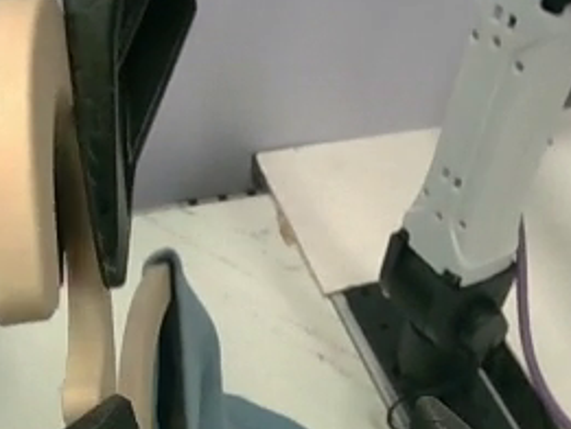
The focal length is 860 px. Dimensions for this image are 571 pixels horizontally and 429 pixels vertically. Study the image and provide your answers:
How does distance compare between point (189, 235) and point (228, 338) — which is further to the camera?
point (189, 235)

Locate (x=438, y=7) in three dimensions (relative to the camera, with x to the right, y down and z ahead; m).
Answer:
(0.145, -0.193, 0.827)

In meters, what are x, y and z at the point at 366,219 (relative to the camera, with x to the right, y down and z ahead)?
(0.077, 0.006, 0.809)

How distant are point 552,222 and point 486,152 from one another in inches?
15.01

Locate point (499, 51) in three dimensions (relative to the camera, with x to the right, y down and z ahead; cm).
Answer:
(11.4, -8.5, 46.1)

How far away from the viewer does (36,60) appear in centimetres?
12.0

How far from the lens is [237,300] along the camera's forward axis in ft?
2.395

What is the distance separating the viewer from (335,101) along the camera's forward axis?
2.812ft

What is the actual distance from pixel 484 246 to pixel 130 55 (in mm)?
383

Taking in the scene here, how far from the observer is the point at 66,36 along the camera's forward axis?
0.481 feet

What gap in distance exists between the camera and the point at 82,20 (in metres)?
0.147

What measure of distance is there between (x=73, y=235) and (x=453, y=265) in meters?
0.413

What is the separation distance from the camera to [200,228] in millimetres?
795

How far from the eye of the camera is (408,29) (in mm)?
832

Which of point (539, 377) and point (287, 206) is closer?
point (539, 377)

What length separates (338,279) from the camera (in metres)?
0.751

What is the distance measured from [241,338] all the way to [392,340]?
12.5 centimetres

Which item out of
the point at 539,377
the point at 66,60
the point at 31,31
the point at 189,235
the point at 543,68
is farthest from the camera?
the point at 189,235

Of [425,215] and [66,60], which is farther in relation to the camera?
[425,215]

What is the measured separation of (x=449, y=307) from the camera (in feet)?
1.812

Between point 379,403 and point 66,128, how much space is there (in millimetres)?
551

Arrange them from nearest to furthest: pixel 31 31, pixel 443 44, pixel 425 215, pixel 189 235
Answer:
1. pixel 31 31
2. pixel 425 215
3. pixel 189 235
4. pixel 443 44

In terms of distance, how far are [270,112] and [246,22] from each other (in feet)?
0.327
